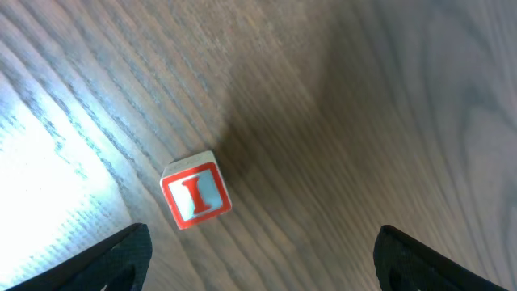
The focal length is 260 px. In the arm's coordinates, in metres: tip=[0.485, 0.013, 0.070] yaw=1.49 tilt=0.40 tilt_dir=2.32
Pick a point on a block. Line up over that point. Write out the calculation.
Block: pixel (195, 191)
Where the gripper would land: (225, 178)
Offset right in the picture ≈ -0.020 m
Offset up in the picture ≈ 0.003 m
Picture right, in the arm's axes = (cos(yaw), sin(yaw)) = (cos(1.49), sin(1.49)) = (0.081, 0.997)
Picture up, in the arm's axes = (-sin(yaw), cos(yaw)) = (-0.997, 0.081)
Move = offset right · picture right + offset up · picture up = -0.020 · (0.081, 0.997) + 0.003 · (-0.997, 0.081) = (-0.005, -0.020) m
New position = tip + move = (0.485, 0.013) + (-0.005, -0.020) = (0.480, -0.007) m
Length of the move = √((-0.005)² + (-0.020)²) = 0.021 m
Lined up already (within 0.02 m)? 0.021 ≥ 0.02, so no
